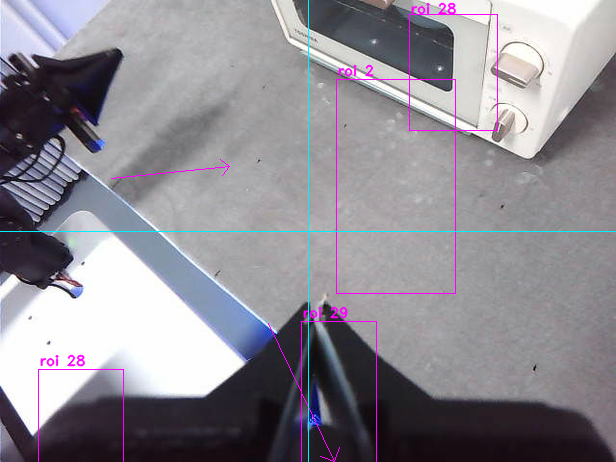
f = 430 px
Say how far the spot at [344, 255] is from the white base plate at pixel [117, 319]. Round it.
29 cm.
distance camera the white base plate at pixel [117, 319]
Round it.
53 cm.
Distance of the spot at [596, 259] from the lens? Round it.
42 cm.
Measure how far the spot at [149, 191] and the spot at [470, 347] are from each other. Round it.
45 cm.
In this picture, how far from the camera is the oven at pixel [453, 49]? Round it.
41 cm.
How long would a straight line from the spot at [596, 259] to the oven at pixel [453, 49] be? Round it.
24 cm.
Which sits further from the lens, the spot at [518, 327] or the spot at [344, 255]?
The spot at [344, 255].
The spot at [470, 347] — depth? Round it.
42 cm.
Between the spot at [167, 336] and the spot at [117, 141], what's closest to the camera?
The spot at [167, 336].
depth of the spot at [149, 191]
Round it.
60 cm.
